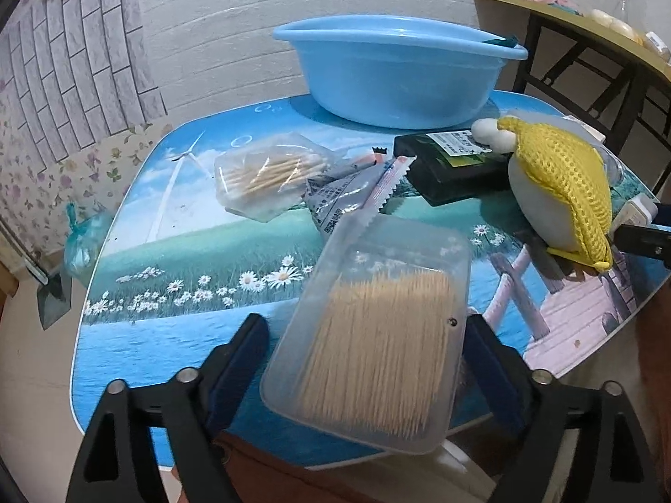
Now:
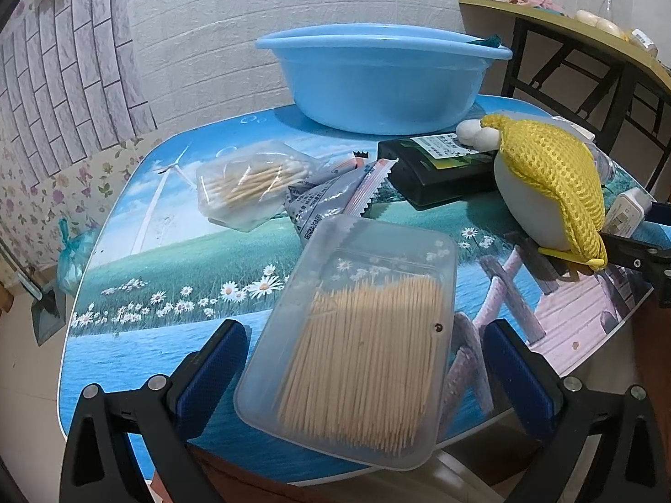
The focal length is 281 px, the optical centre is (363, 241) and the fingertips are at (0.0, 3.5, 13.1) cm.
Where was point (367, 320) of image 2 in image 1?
[384, 312]
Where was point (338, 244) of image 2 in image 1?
[356, 237]
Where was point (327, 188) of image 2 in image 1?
[347, 183]
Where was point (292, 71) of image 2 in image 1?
[308, 62]
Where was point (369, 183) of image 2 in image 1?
[388, 180]
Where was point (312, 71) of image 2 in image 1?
[329, 64]
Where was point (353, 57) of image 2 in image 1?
[370, 53]
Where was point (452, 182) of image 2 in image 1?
[466, 180]
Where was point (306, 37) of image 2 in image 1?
[322, 30]
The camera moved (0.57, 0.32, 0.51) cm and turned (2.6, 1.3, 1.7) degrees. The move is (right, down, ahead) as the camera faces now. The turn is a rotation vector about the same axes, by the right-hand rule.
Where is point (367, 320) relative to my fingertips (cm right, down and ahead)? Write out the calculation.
In image 1: (384, 312)
Lens distortion: small
Without the rotation = (384, 312) rotated by (-2.6, -1.3, -1.7) degrees = (380, 325)
Shift in x = 380 - 367 = 13 px
Pixels from centre = 380 - 363 = 17 px
Depth = (focal length × move right - pixels from centre × move ahead) / shift = (281 × 0.57 - 17 × 0.51) / 13 = (160.17 - 8.67) / 13 = 151.5 / 13 = 11.7 cm
Right of the camera = (x - centre x) × depth / focal length = (367 - 363) × 11.7 / 281 = 0.2 cm
Down from the camera = (y - centre y) × depth / focal length = (320 - 241) × 11.7 / 281 = 3.3 cm
From the fingertips = (right, down, depth) - fingertips = (0.2, 3.3, 11.7) - (0.0, 3.5, 13.1) = (0.2, -0.2, -1.4) cm
Between the fingers? yes
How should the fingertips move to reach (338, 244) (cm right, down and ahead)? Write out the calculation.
In image 1: (356, 237)
Lens distortion: small
Without the rotation = (356, 237) rotated by (-2.6, -1.3, -1.7) degrees = (350, 250)
Shift in x = 350 - 338 = 12 px
Pixels from centre = 350 - 363 = -13 px
Depth = (focal length × move right - pixels from centre × move ahead) / shift = (281 × 0.57 - (-13) × 0.51) / 12 = (160.17 - (-6.63)) / 12 = 166.8 / 12 = 13.9 cm
Right of the camera = (x - centre x) × depth / focal length = (338 - 363) × 13.9 / 281 = -1.2 cm
Down from the camera = (y - centre y) × depth / focal length = (244 - 241) × 13.9 / 281 = 0.1 cm
From the fingertips = (right, down, depth) - fingertips = (-1.2, 0.1, 13.9) - (0.0, 3.5, 13.1) = (-1.2, -3.4, 0.8) cm
Between the fingers? no
